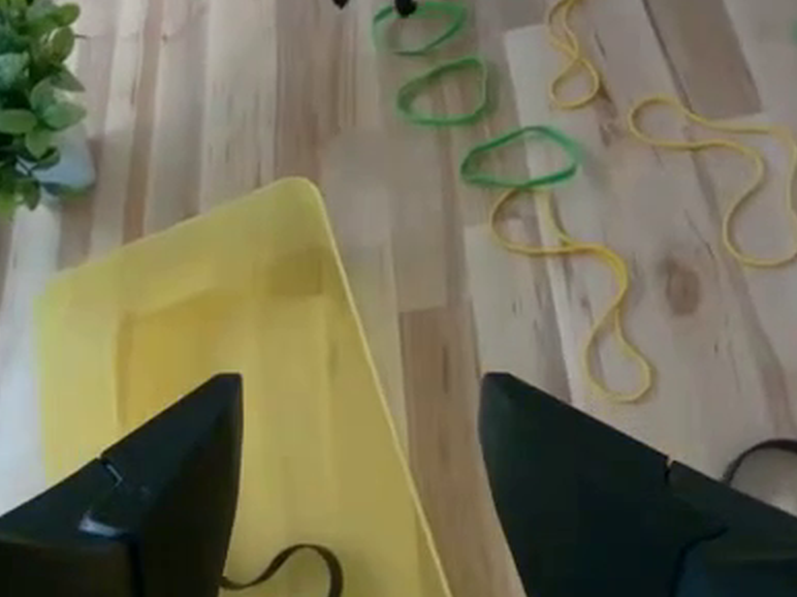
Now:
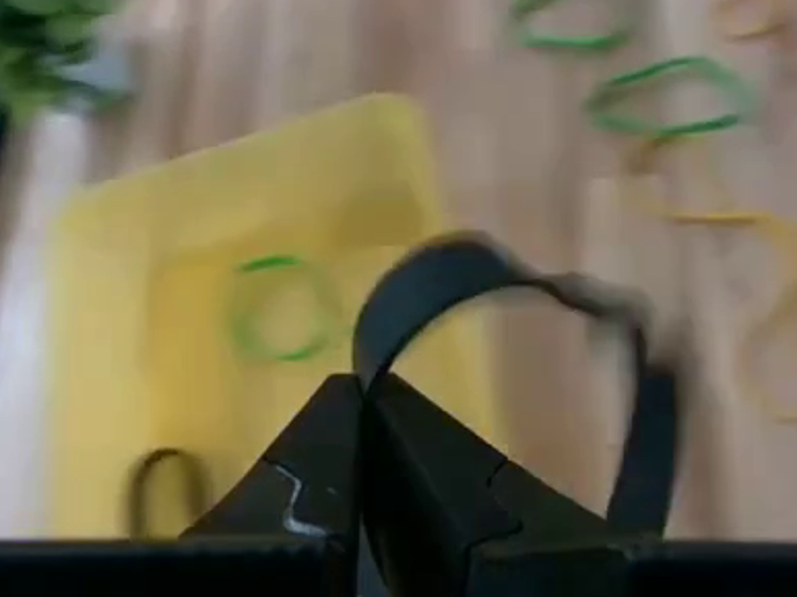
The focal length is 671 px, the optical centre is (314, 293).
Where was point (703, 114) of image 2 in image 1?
[547, 170]
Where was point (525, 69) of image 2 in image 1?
[411, 143]
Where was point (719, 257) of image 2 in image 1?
[566, 280]
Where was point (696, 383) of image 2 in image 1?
[556, 381]
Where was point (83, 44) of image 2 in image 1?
[51, 152]
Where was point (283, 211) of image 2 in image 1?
[226, 275]
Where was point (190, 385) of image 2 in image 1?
hidden
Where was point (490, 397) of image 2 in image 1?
[401, 409]
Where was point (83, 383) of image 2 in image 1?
[70, 432]
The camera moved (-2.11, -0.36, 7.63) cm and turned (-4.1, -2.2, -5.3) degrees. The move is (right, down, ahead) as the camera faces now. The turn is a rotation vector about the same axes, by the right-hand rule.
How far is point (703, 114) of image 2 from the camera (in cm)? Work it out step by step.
Same point in image 1: (547, 170)
Lens distortion: small
Corrected for the turn = (547, 170) rotated by (4.1, 2.2, 5.3) degrees = (593, 142)
Parallax in x = 593 - 703 = -110 px
Pixels from centre = 593 - 314 = 279 px
Depth = (focal length × move right - pixels from centre × move ahead) / parallax = (671 × (-2.11) - 279 × 7.63) / (-110) = (-1415.81 - 2128.77) / (-110) = -3544.58 / (-110) = 32.2 cm
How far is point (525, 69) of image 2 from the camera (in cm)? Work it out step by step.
Same point in image 1: (411, 143)
Lens distortion: small
Corrected for the turn = (411, 143) rotated by (4.1, 2.2, 5.3) degrees = (456, 102)
Parallax in x = 456 - 525 = -69 px
Pixels from centre = 456 - 314 = 142 px
Depth = (focal length × move right - pixels from centre × move ahead) / parallax = (671 × (-2.11) - 142 × 7.63) / (-69) = (-1415.81 - 1083.46) / (-69) = -2499.27 / (-69) = 36.2 cm
